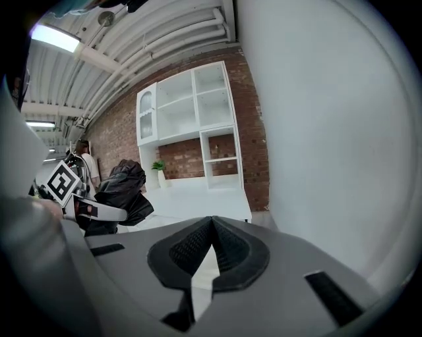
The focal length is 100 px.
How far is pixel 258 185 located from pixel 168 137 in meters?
1.050

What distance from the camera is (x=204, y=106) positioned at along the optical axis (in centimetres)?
91.3

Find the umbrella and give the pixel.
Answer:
(123,187)

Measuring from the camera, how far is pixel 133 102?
4.107ft

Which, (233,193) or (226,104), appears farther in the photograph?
(226,104)

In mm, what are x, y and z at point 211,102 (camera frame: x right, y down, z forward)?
(-7, -653, 907)

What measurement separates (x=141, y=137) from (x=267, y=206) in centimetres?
159.0

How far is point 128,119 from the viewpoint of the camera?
130.3 centimetres

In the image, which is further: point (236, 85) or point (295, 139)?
point (236, 85)

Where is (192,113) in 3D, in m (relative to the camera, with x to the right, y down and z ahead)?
(-0.217, -0.591, 1.004)

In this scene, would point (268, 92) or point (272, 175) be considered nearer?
point (268, 92)

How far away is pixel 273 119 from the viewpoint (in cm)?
70.7

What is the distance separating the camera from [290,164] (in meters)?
0.560

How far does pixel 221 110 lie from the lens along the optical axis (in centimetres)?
94.7

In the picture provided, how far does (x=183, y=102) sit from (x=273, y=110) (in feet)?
2.618

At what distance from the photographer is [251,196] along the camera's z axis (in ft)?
3.476

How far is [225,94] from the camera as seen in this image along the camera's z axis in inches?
30.94

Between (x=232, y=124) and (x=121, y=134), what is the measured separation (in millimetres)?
1903
